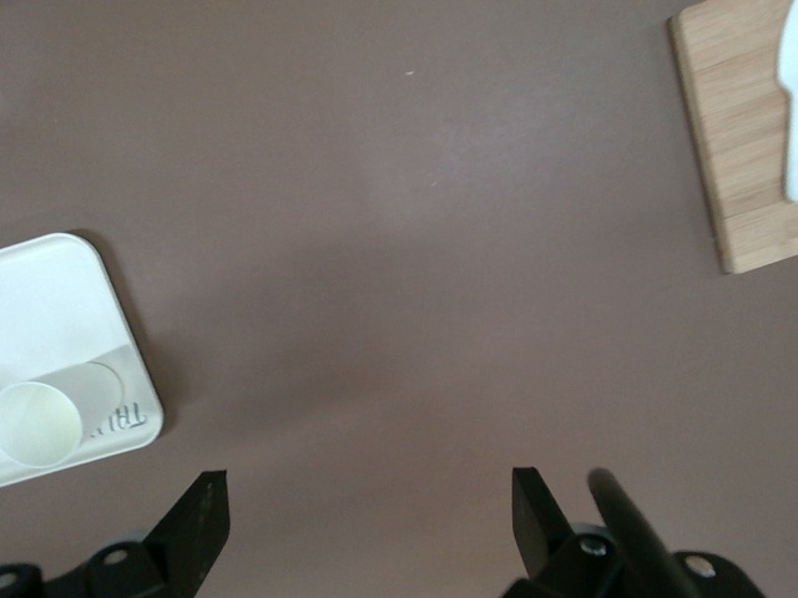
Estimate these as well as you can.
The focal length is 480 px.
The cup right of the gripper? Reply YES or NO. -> NO
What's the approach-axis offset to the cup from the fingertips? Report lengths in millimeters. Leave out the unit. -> 254
